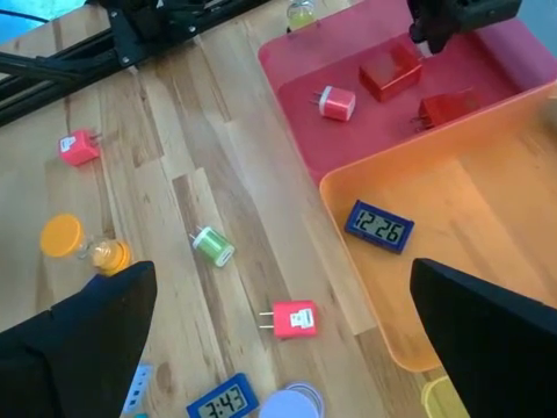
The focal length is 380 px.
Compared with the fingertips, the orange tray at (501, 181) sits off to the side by 24 cm to the right.
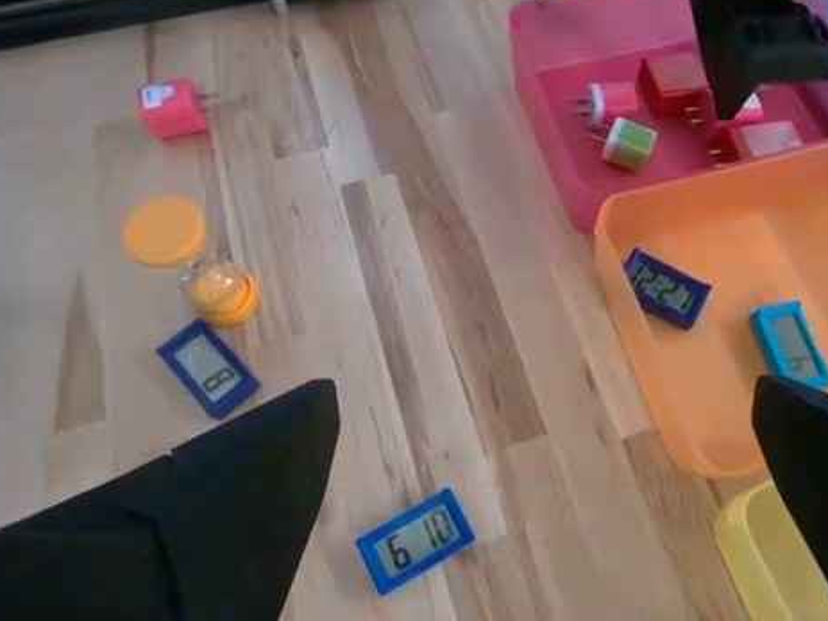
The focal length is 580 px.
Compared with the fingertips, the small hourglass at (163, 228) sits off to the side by 20 cm to the left.
